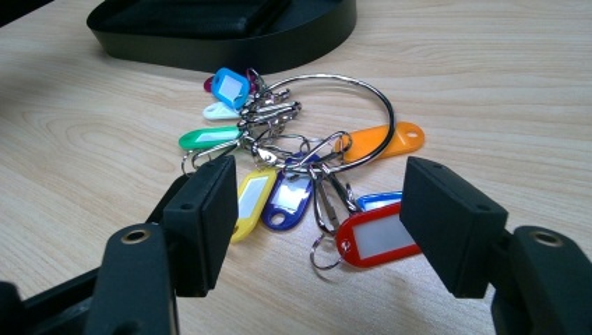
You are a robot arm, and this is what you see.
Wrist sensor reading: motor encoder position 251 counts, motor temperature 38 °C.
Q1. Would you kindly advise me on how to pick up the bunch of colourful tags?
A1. Please grip the large ring firmly and lift slowly, so the dangling tags don't snag or tangle.

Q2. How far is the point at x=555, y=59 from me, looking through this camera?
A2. 18.6 cm

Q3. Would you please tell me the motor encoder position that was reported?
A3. The reported motor encoder position is 251 counts.

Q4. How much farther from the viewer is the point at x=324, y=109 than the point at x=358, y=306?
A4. 8.0 cm

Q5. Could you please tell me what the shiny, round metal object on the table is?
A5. A large metal ring

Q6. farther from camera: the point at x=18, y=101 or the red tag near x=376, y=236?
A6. The point at x=18, y=101

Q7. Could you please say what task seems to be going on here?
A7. The gripper seems to be reaching to pick up a bunch of colourful key tags from the table.

